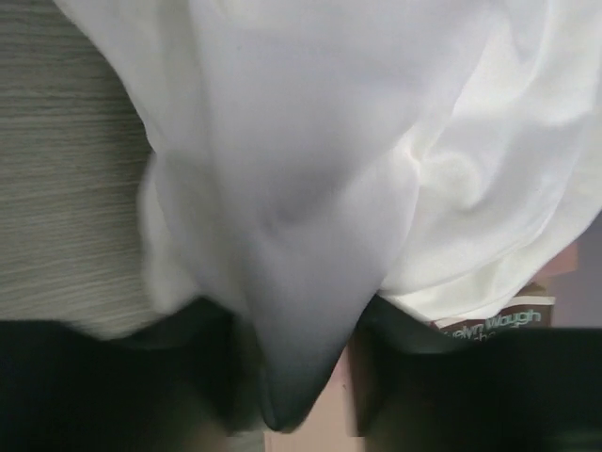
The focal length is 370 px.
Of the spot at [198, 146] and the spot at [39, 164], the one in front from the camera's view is the spot at [198, 146].
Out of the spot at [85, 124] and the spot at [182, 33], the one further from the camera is the spot at [85, 124].
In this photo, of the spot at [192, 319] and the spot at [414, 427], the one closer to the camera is the spot at [414, 427].
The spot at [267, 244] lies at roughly 0.09m from the camera.
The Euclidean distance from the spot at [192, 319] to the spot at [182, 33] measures 0.06m.
